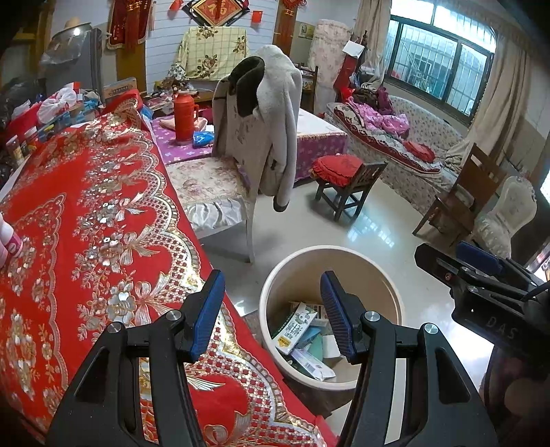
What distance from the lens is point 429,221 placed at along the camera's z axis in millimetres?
1672

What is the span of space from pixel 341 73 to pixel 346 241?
8.574ft

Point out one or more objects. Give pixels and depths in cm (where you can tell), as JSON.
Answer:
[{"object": "red tablecloth", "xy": [86, 206]}, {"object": "trash", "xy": [299, 330], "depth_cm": 41.3}]

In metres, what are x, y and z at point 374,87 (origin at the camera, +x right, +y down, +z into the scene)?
(1.469, -1.972, 2.326)

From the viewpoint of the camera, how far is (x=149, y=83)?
179.5 centimetres

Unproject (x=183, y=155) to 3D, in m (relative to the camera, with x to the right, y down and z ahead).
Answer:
(-0.491, -0.381, 1.059)

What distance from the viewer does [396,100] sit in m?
2.07

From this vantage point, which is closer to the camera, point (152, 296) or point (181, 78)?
point (152, 296)

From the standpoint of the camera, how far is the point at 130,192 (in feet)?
1.20

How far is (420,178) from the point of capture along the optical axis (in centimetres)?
160.7

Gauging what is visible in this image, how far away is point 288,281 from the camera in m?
0.41

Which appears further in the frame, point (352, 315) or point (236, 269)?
point (236, 269)

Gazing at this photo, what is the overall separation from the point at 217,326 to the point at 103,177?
17.76 inches

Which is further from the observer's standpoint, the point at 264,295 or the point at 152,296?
the point at 264,295

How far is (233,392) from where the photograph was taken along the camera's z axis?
173 millimetres

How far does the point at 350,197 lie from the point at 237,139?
1.11 meters

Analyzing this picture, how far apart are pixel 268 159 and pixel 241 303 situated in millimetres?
698

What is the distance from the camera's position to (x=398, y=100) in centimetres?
205.7
